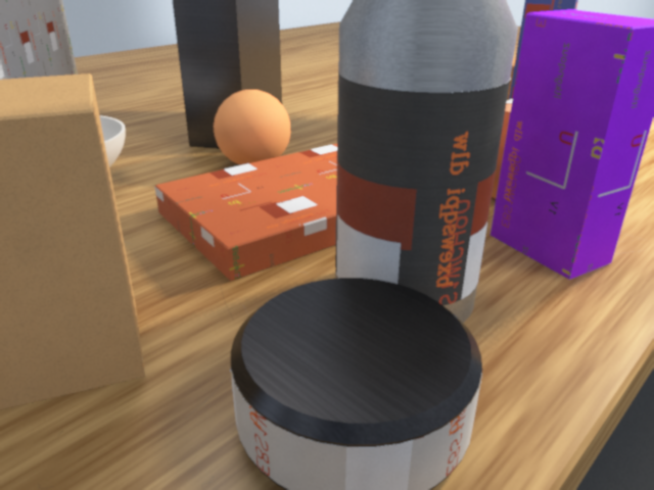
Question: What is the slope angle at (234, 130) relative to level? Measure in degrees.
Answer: 76

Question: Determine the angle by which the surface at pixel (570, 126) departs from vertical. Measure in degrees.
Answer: 0

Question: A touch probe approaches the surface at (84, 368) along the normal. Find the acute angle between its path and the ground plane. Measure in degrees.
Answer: 0

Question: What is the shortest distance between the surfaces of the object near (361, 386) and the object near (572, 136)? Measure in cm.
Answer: 10.5

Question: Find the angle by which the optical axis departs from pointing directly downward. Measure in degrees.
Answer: 61

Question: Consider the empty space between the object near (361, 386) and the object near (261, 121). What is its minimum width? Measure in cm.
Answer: 19.5

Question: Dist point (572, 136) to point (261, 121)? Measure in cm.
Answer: 20.9

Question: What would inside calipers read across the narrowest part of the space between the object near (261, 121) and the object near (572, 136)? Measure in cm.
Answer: 16.3

